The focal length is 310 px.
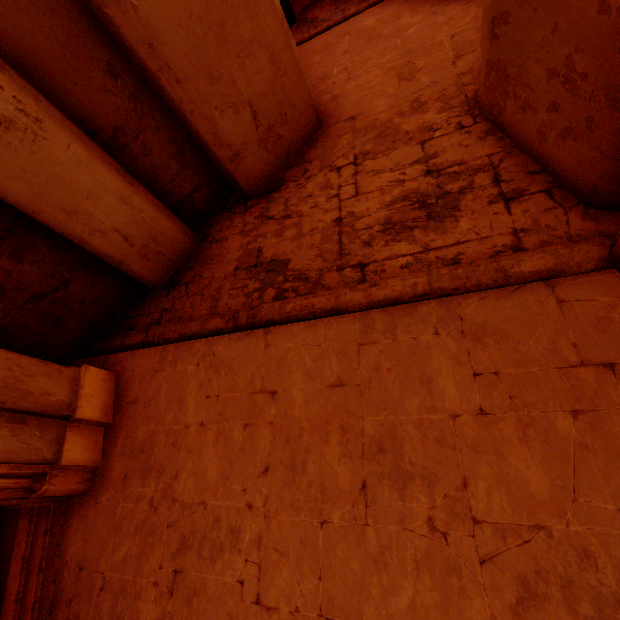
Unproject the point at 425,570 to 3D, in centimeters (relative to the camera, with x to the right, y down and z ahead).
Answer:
(85, 190, 227)

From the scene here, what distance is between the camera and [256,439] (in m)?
3.26

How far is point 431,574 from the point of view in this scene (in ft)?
7.36

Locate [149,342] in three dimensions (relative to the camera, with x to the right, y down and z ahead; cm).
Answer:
(-237, 48, 458)

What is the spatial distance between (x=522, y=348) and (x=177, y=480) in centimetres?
370

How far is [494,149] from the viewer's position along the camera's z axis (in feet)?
12.0

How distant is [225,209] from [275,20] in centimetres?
262

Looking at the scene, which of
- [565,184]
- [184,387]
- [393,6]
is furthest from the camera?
[393,6]

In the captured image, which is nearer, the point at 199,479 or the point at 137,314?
the point at 199,479

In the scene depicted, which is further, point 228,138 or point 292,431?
point 228,138

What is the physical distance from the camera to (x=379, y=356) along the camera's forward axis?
10.2 feet

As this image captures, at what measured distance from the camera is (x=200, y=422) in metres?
3.63

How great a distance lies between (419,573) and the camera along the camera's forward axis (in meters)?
2.27

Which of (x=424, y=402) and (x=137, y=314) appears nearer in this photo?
(x=424, y=402)

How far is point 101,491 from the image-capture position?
149 inches

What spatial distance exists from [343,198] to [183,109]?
91.6 inches

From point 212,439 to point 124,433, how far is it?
4.76 feet

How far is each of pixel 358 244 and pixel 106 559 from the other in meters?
4.52

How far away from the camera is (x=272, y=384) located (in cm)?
347

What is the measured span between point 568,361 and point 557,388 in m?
0.24

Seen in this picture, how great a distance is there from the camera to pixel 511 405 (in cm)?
249

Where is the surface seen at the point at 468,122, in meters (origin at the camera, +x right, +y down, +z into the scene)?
(2.04, -2.41, 3.99)

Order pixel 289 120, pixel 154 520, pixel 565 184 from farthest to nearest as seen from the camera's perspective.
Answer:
pixel 289 120 > pixel 154 520 > pixel 565 184
